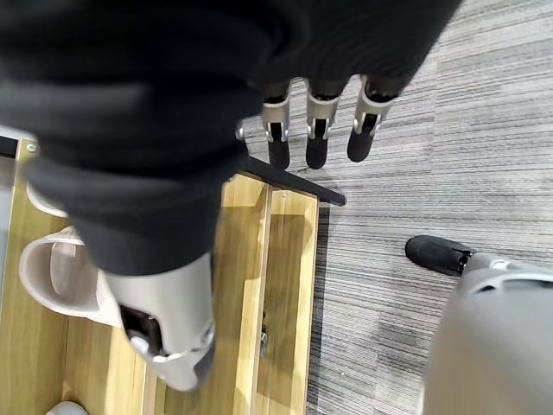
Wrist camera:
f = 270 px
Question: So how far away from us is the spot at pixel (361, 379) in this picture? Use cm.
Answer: 61.1

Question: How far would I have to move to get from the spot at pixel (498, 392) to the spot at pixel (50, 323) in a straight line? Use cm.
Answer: 49.0

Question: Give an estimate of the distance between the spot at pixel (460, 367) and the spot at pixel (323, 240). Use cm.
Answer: 53.5

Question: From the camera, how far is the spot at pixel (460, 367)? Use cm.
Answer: 15.3

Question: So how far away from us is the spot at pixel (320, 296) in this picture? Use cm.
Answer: 68.0

